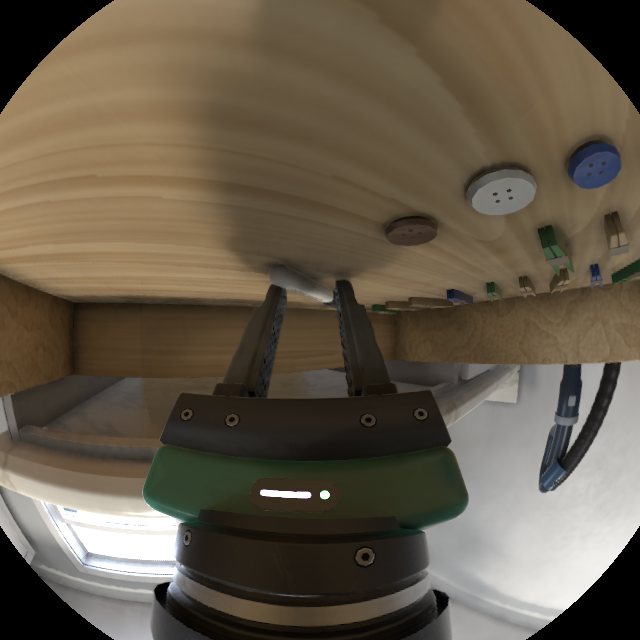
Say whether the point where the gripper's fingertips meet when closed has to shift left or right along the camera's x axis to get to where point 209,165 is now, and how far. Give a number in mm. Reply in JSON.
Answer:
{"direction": "left", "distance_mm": 22}

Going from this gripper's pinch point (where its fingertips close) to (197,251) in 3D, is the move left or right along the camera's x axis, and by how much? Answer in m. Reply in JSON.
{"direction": "left", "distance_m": 0.056}

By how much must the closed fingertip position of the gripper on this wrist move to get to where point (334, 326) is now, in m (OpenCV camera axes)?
(0.030, 0.032, 0.205)

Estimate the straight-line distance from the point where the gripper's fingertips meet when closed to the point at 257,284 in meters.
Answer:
0.047

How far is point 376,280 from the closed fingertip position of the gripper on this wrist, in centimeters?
5.4

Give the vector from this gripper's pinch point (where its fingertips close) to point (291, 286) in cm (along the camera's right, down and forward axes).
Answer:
(-1.1, 0.0, -2.5)

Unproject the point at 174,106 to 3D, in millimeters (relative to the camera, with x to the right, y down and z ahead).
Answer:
(-28, -42, 24)

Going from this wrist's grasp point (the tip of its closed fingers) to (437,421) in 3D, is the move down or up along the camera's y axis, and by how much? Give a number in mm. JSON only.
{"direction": "down", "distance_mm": 49}

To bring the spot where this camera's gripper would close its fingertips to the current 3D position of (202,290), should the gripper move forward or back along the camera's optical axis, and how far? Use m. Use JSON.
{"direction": "forward", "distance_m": 0.023}

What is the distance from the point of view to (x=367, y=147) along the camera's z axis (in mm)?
43

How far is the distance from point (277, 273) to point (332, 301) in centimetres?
9.0

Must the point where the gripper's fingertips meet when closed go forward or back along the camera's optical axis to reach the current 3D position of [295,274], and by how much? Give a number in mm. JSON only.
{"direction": "back", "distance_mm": 26}

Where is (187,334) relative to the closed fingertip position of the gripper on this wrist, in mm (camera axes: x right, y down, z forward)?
(-163, 40, 92)

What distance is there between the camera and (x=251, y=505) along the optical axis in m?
0.036

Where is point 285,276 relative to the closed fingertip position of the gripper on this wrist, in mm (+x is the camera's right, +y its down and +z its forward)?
(-13, -4, -37)

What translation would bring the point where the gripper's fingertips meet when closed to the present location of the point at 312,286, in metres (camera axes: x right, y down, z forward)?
(0.001, -0.003, -0.002)

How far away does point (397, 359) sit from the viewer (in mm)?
437

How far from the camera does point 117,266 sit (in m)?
0.101
